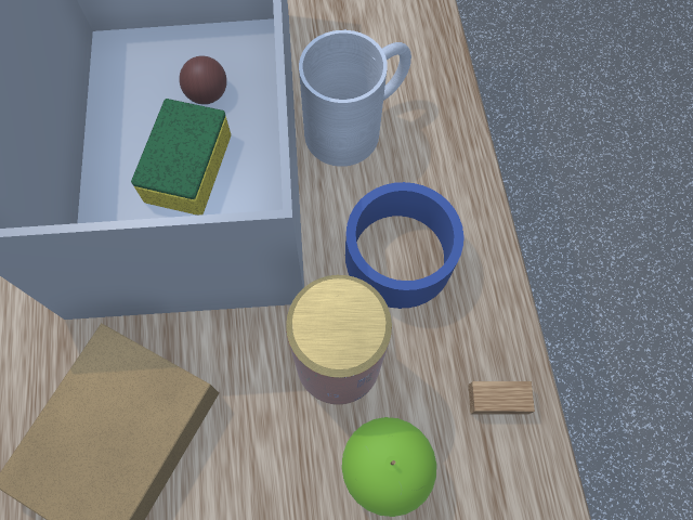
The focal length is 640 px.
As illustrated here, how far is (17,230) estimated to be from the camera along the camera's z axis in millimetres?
362

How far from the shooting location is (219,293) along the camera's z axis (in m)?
0.483

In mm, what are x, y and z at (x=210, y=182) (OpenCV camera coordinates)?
(-118, -67, 548)

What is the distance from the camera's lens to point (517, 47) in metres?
1.767

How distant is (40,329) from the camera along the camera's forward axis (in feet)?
1.686

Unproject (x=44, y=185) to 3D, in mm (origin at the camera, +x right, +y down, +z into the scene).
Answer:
(-234, -58, 483)

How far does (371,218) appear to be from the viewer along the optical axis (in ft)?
1.776

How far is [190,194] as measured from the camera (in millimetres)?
514

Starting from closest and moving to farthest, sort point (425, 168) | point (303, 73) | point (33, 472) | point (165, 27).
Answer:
1. point (33, 472)
2. point (303, 73)
3. point (425, 168)
4. point (165, 27)

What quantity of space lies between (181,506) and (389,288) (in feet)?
0.736

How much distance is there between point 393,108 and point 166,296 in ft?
0.893

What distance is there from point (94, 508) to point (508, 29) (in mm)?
1697

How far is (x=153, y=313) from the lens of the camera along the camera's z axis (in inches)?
20.46

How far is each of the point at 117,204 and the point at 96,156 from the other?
0.178 ft

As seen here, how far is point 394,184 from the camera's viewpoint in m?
0.513

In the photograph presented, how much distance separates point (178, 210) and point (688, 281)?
4.481 feet

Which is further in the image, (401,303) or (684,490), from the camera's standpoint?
(684,490)

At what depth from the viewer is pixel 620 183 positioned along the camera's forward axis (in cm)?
162.1

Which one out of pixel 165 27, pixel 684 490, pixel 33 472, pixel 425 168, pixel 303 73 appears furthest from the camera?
pixel 684 490

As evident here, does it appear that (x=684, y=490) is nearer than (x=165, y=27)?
No

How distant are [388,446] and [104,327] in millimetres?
229

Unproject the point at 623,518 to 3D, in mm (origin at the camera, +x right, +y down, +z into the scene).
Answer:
(569, 532, 1343)
